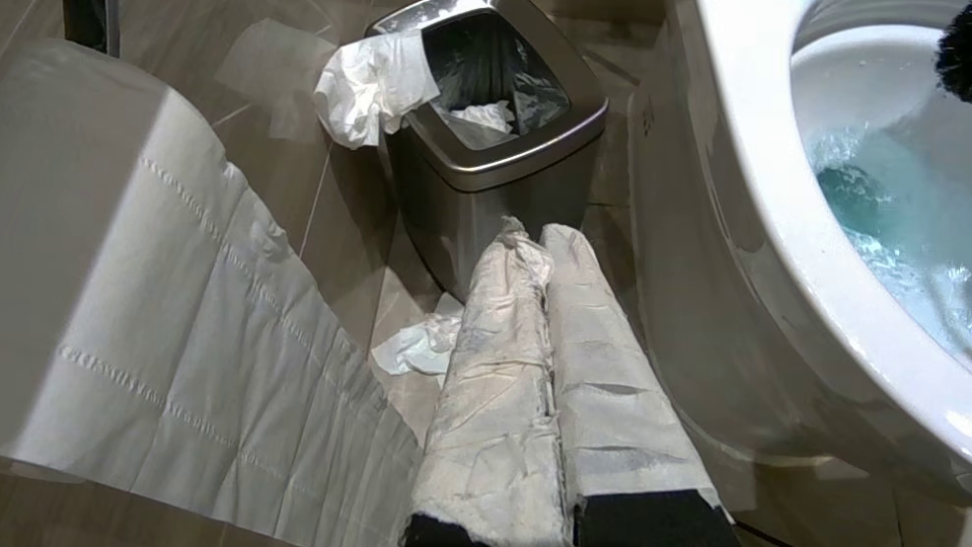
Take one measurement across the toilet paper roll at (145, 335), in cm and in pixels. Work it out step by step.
Physical size ≈ 10.2 cm
Edge pixels: (105, 484), (204, 120)
Size in the image = √((204 - 105)² + (484 - 120)²) = 377 px
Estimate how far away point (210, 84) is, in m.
0.374
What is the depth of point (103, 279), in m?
0.155
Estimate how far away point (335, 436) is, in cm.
33.1
